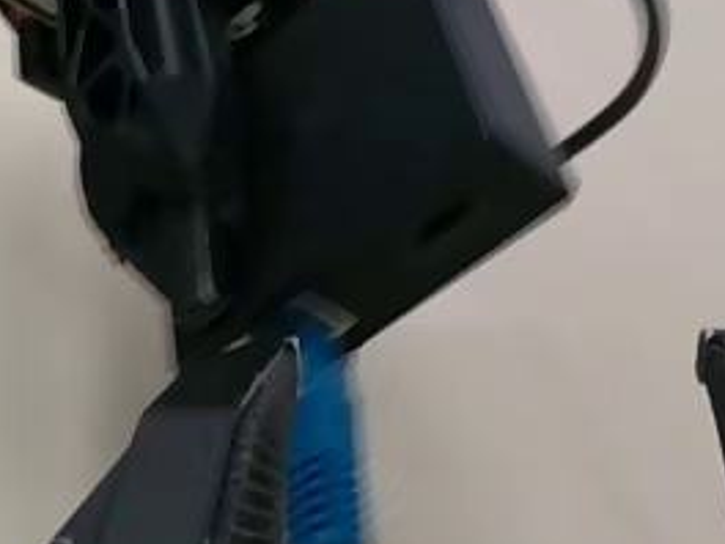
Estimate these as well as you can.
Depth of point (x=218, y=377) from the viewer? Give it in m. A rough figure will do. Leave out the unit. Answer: 0.09
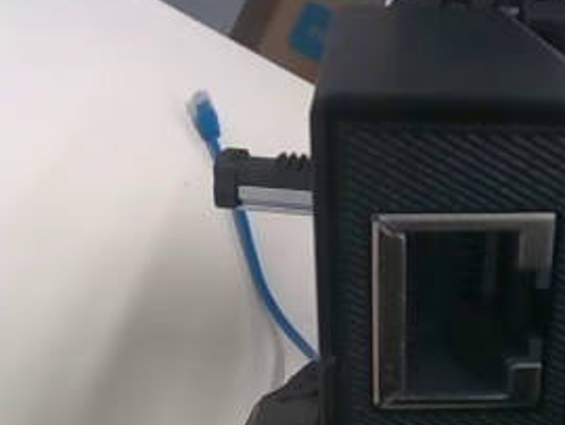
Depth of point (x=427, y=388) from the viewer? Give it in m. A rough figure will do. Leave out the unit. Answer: 0.06
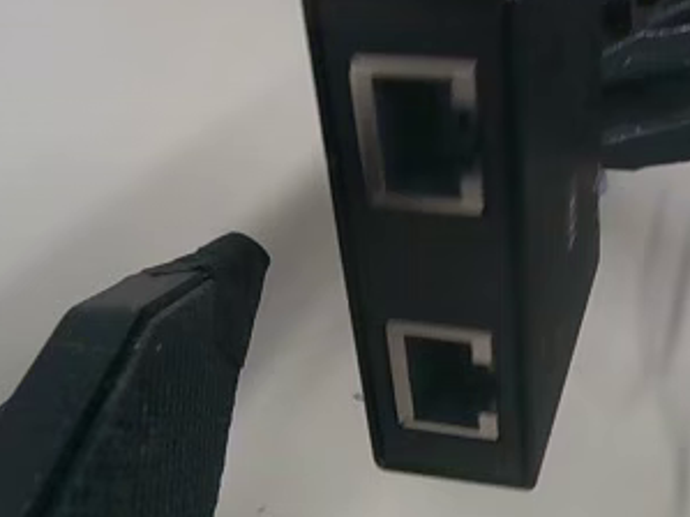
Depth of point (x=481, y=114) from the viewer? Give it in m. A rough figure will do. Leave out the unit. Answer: 0.09
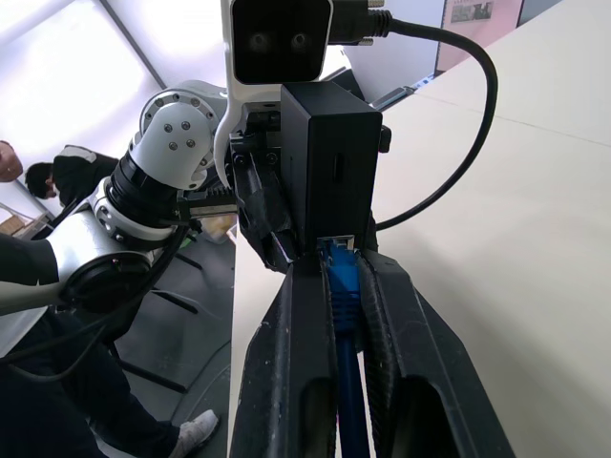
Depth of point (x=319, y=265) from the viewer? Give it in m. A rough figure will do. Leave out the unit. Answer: 0.08
